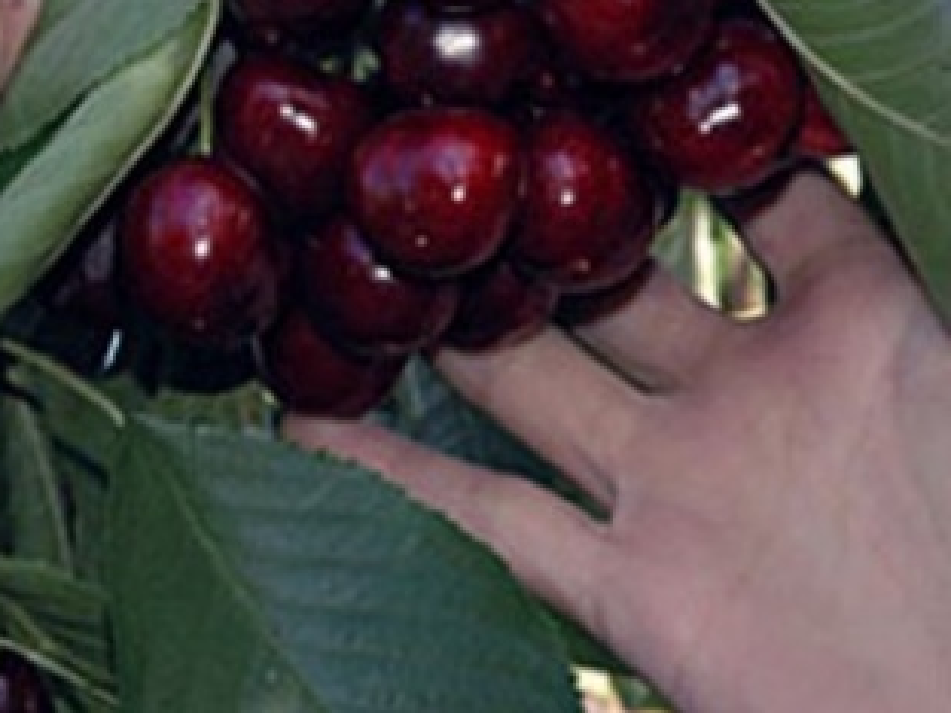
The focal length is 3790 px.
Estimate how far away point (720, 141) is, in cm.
53.8
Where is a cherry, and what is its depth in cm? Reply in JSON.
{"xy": [199, 254], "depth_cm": 53.7}
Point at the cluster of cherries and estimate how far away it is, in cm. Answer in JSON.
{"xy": [492, 74], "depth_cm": 53.3}
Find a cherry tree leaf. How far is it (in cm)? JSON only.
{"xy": [22, 236], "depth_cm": 51.3}
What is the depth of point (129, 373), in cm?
61.4
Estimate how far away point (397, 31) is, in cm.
54.0
